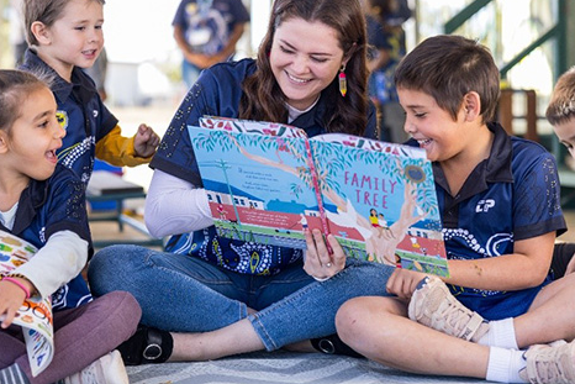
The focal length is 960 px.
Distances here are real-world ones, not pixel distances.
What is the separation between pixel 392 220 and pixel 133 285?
66cm

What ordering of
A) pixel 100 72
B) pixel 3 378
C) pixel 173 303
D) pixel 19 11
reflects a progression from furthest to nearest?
pixel 100 72 → pixel 19 11 → pixel 173 303 → pixel 3 378

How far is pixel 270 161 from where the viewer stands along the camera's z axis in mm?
1863

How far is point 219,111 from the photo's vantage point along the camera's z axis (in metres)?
2.19

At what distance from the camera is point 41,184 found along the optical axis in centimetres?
196

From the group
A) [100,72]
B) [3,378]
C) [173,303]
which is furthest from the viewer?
[100,72]

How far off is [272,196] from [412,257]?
0.31 meters

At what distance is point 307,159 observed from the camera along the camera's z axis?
1.82m

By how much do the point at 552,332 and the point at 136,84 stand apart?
18.1 metres

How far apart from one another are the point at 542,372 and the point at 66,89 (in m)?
1.35

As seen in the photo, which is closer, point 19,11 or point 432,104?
point 432,104

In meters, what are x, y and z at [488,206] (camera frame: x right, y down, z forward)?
(0.42, 0.03, 2.04)

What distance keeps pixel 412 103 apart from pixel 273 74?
330 millimetres

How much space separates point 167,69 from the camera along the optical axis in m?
21.0

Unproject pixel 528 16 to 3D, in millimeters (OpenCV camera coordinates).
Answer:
(1374, -998, 5507)

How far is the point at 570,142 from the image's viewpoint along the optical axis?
7.86 ft

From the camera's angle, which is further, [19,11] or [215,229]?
[19,11]

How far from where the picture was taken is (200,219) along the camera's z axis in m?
2.05

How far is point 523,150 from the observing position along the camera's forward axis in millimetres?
2076

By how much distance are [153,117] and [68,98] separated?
1284 cm

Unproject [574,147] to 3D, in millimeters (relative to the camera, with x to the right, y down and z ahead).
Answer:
(708, -110, 2385)

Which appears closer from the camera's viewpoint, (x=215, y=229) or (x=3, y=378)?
(x=3, y=378)

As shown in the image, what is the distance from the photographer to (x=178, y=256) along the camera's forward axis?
7.30ft
